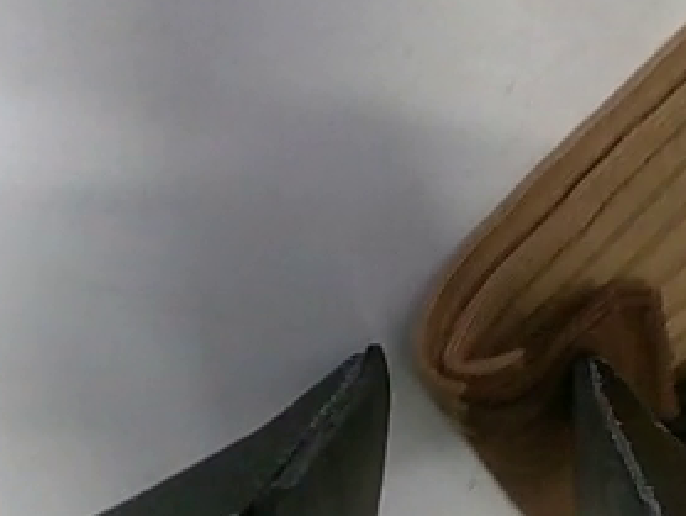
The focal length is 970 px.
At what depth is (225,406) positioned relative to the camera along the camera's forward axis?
0.150 m

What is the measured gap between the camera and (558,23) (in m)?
0.142

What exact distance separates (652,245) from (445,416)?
45mm

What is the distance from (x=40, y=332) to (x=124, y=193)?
0.022 metres

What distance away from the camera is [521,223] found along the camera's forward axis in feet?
0.490

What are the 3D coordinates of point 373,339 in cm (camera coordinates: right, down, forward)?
(0.5, 1.3, 15.4)

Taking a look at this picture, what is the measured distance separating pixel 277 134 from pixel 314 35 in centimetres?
1.4

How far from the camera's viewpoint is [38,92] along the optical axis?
12.3 cm

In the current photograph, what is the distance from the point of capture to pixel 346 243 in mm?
145

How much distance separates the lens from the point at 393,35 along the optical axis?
134 millimetres

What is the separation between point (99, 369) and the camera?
141mm

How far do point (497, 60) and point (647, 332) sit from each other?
0.178 feet

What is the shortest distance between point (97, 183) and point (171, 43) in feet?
0.067

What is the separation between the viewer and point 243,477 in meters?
0.097

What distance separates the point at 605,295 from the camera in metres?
0.157

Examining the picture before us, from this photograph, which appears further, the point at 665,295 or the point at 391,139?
the point at 665,295

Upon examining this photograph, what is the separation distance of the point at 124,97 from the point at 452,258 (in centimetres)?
5.5

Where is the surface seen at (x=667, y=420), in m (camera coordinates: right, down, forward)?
(0.054, 0.027, 0.154)

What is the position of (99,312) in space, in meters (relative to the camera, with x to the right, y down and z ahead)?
(-0.032, 0.007, 0.138)
